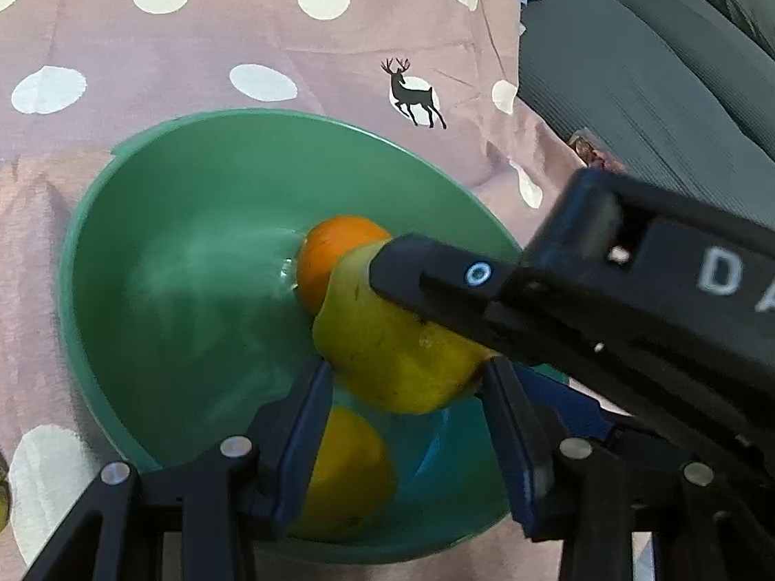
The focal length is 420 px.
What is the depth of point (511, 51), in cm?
56.3
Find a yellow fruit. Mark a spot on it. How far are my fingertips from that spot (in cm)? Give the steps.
Where the fingertips would meet: pixel (412, 371), depth ~ 13.1 cm
Yellow fruit: pixel (399, 362), depth ~ 10.7 cm
Forward = object depth - fingertip depth = 10.7 - 13.1 = -2.4 cm
Right of the fingertips ~ -0.3 cm
Down from the fingertips ~ -0.9 cm
Distance = sqrt(forward**2 + right**2 + down**2) = sqrt((-2.4)**2 + (-0.3)**2 + (-0.9)**2) = 2.6 cm
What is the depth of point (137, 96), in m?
0.255
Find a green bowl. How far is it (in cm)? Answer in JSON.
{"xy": [185, 328], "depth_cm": 17.1}
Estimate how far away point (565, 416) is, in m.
0.127
